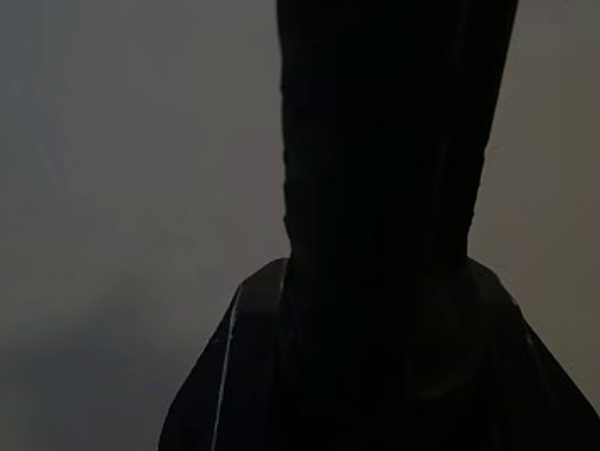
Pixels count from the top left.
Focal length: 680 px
The range from the camera to point [209, 419] is 2.8 inches.
Point [273, 283] lies at roughly 3.4 inches from the camera.
Relative to the camera, point [190, 431] sits at a depth of 2.8 inches.
Between point [209, 419] and point [257, 364], the distance is 0.3 inches.
